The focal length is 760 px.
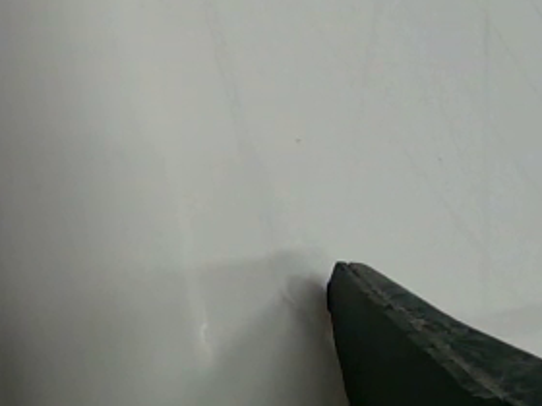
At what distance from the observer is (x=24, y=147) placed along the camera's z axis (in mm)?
121

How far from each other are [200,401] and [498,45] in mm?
168

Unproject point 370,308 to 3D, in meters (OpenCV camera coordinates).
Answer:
(0.016, 0.017, 0.126)

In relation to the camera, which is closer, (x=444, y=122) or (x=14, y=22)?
(x=14, y=22)

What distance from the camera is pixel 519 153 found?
233 millimetres

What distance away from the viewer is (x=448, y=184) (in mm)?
196

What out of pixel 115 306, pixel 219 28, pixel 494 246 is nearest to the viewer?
pixel 115 306

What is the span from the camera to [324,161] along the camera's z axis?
16.2 cm

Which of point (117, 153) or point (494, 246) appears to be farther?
point (494, 246)

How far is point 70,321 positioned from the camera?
11.6 centimetres

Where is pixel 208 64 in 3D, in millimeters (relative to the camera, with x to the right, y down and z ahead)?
(-12, -26, 145)

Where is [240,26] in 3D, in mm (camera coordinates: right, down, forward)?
(-6, -36, 156)

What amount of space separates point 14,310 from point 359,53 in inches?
4.17

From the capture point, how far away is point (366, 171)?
0.565ft

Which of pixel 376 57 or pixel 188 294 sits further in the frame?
pixel 376 57

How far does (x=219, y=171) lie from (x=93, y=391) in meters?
0.05

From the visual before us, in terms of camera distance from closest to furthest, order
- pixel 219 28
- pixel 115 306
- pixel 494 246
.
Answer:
pixel 115 306 < pixel 219 28 < pixel 494 246

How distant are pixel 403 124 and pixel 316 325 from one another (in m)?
0.07

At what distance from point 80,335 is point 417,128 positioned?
10.8cm

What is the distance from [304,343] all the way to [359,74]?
7.0 centimetres

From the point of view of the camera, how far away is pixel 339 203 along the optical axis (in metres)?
0.16

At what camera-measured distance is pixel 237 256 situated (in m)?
0.14

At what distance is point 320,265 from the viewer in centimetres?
15.2
